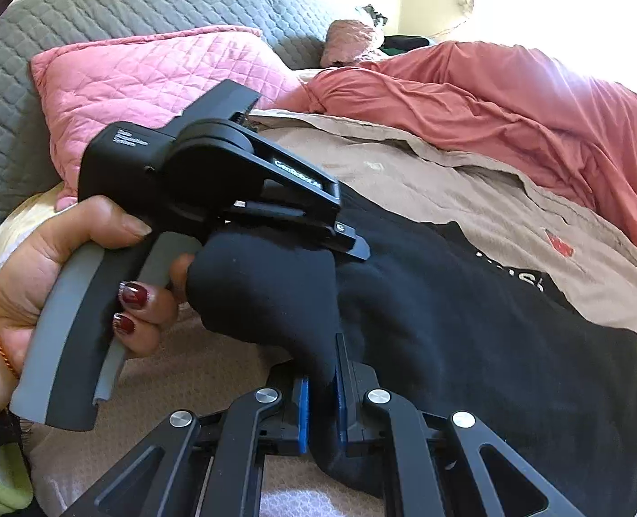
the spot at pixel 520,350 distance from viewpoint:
0.145 m.
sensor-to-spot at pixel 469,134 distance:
0.436 m.
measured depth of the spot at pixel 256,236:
0.106 m.
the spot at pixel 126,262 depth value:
0.096 m.
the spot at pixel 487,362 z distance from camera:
0.138 m.
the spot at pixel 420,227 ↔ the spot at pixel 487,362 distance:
0.134 m.
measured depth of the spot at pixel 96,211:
0.084 m.
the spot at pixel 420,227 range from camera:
0.235 m.
